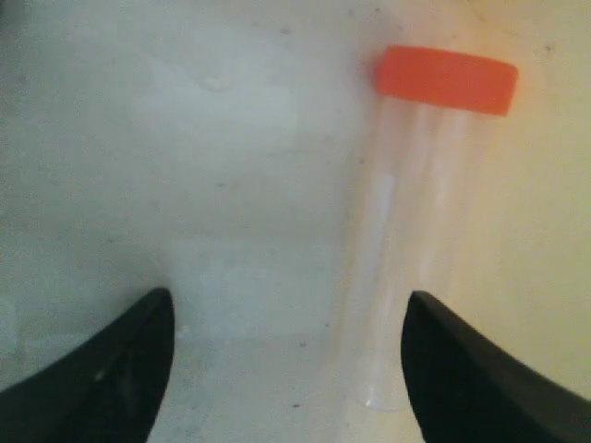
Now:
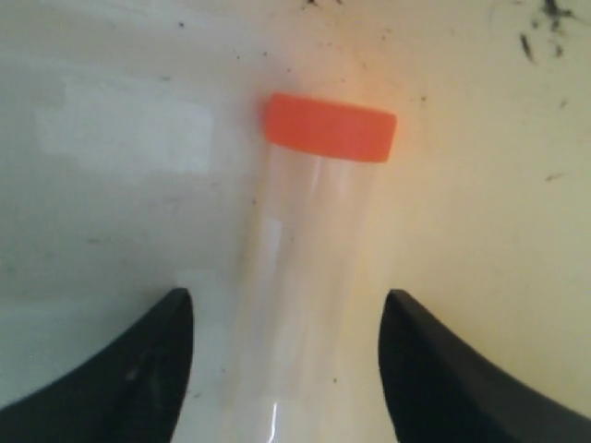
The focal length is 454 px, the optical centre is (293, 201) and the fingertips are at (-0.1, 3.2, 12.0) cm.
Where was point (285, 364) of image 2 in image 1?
[387, 325]
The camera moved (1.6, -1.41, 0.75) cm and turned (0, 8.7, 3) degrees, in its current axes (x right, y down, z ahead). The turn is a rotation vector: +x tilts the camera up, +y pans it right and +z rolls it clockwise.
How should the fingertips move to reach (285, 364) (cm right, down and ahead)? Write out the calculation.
In image 1: (387, 325)
Lens distortion: small
Without the rotation = (387, 325) rotated by (0, -8.7, -3) degrees = (323, 319)
Shift in y = 319 - 364 = -45 px
Pixels from centre = 319 - 201 = 118 px
Depth = (focal length × move down - pixels from centre × move ahead) / shift = (454 × (-1.41) - 118 × 0.75) / (-45) = (-640.14 - 88.5) / (-45) = -728.64 / (-45) = 16.2 cm
Right of the camera = (x - centre x) × depth / focal length = (285 - 293) × 16.2 / 454 = -0.3 cm
Down from the camera = (y - centre y) × depth / focal length = (364 - 201) × 16.2 / 454 = 5.8 cm
From the fingertips = (right, down, depth) - fingertips = (-0.3, 5.8, 16.2) - (-0.1, 3.2, 12.0) = (-0.2, 2.6, 4.2) cm
Is that point where the fingertips would close? no
